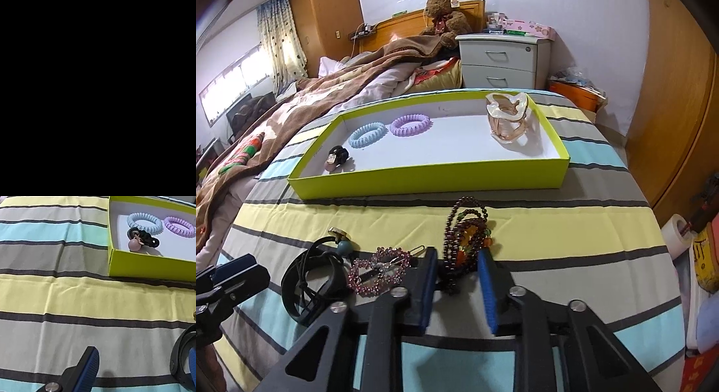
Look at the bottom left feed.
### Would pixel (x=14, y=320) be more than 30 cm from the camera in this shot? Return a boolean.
false

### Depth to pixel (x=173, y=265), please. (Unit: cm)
It's 17.8 cm away.

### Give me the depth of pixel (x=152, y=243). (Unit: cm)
Roughly 21.5 cm.

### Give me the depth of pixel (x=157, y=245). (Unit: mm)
Close to 214 mm.

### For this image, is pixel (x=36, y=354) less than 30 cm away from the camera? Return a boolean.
true

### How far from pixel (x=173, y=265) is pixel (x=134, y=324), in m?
About 0.072 m.

